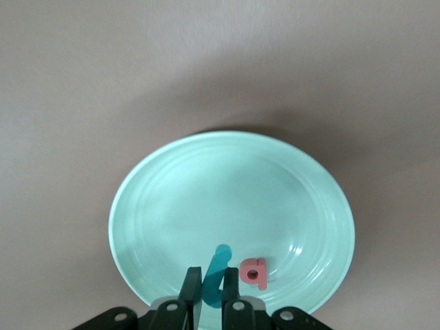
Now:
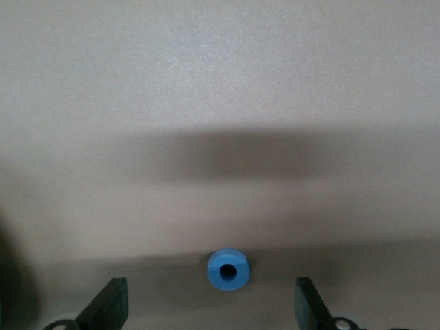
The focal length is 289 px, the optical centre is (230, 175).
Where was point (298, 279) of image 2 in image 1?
on the gripper
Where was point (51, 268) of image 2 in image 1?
[358, 183]
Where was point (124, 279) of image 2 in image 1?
on the gripper
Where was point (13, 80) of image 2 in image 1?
[315, 42]
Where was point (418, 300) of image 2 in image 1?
out of view
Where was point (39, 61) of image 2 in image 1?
[335, 19]
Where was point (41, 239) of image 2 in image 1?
[349, 163]
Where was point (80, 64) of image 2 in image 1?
[369, 8]
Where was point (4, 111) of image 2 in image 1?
[310, 71]
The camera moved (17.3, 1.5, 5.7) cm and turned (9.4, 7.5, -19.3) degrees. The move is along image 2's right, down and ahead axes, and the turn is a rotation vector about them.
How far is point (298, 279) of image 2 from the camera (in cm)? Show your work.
Same point in image 1: it moves with the camera, so can't triangulate
Estimated depth ≈ 14.4 cm
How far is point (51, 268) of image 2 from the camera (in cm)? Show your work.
Same point in image 1: (358, 183)
Lens distortion: small
Without the rotation = (358, 183) rotated by (-9.4, -7.5, 19.3) degrees = (301, 264)
Disparity in x = 301 - 51 = 250 px
Pixels from centre = 301 - 230 = 71 px
Depth = (focal length * move right - pixels from centre * move ahead) / disparity = (289 * 17.3 - 71 * 5.7) / 250 = (4999.7 - 404.7) / 250 = 4595 / 250 = 18.4 cm
